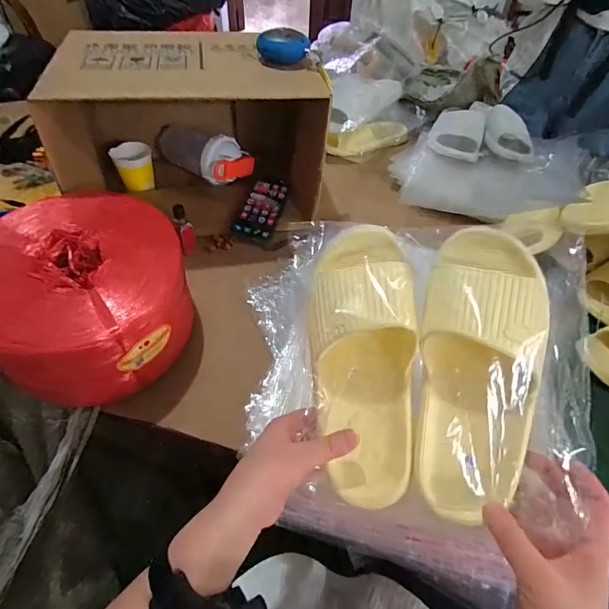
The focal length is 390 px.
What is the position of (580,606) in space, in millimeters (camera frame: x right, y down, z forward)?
(191, 208, 268)

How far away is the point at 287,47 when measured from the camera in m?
0.602

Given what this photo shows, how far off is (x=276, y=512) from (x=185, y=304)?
284 millimetres

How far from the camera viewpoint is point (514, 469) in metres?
0.316

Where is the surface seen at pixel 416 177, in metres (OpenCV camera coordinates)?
(0.216, -0.245, 0.749)

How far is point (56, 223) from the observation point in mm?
510

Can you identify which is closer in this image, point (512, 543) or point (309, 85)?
point (512, 543)

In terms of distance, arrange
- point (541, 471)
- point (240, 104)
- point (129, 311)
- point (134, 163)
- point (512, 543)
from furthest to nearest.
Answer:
point (240, 104)
point (134, 163)
point (129, 311)
point (541, 471)
point (512, 543)

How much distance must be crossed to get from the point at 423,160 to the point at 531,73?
460mm

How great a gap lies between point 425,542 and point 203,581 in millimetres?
211

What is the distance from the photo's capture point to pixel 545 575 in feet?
0.909

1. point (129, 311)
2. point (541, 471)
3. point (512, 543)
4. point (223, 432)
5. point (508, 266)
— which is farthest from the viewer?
point (223, 432)

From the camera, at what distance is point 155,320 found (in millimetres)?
447

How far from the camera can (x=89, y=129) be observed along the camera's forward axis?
639 mm

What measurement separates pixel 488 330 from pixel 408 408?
3.97 inches

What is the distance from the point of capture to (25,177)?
77.0cm

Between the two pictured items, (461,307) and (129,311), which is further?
(129,311)

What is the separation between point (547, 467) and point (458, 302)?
0.151 metres

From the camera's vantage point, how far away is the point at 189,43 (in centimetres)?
65.8

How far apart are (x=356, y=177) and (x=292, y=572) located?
0.750 metres

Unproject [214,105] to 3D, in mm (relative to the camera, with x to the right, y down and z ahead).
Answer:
(-181, -399, 779)

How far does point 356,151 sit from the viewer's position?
900mm

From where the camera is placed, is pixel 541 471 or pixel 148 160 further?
pixel 148 160
